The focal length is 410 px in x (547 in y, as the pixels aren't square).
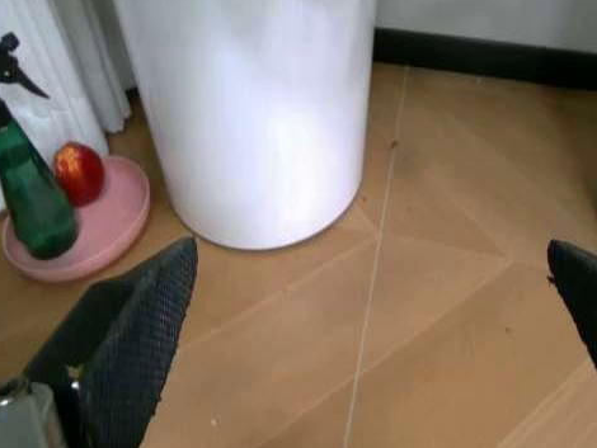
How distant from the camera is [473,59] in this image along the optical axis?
2.780 ft

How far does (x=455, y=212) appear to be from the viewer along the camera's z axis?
2.021 feet

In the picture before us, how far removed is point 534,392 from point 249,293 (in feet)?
1.183

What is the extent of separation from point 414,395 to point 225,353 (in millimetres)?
229

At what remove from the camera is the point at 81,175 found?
0.651m

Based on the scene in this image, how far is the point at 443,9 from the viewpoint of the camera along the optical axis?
83.6 centimetres

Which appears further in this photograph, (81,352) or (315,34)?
(315,34)

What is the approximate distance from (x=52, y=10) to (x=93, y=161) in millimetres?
166

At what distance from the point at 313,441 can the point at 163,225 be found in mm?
354

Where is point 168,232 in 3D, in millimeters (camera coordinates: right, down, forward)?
(-197, 11, 642)

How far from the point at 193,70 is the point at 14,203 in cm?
31.4

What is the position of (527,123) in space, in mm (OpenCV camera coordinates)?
(429, -141, 739)

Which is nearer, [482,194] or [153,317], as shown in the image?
[153,317]

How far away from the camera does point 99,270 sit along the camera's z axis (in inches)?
23.83

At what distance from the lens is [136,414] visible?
91 mm

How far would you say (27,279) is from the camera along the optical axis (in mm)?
612

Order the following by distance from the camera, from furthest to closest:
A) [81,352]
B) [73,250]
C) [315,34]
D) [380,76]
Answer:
[380,76] → [73,250] → [315,34] → [81,352]

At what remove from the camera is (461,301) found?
0.523m

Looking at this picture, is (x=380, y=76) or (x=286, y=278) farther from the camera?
(x=380, y=76)

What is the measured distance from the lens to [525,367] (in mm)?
463

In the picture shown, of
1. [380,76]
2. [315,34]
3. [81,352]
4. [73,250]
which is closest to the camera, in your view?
[81,352]

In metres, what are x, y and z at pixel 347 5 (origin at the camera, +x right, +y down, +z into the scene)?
(0.057, -0.187, 0.472)

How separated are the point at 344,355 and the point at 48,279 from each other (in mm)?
420
